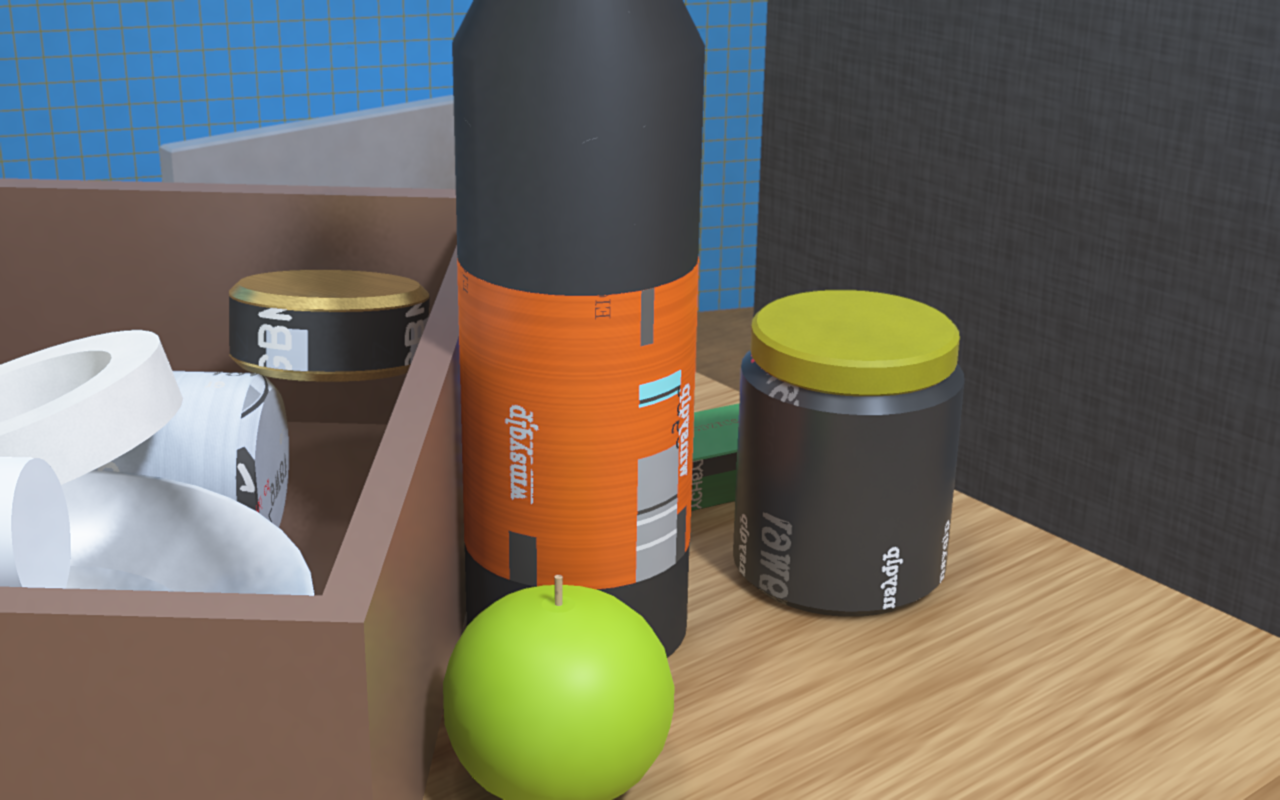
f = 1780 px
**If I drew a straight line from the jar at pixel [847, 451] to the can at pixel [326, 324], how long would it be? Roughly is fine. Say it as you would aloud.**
twenty-two centimetres

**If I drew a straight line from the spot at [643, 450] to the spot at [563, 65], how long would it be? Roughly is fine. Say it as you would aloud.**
fourteen centimetres

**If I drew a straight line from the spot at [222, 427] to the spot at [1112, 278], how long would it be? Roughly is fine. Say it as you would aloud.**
sixty-four centimetres

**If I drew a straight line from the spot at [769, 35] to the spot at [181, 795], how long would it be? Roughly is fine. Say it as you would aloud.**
ninety-three centimetres

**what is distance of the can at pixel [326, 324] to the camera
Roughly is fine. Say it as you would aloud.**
seventy-three centimetres

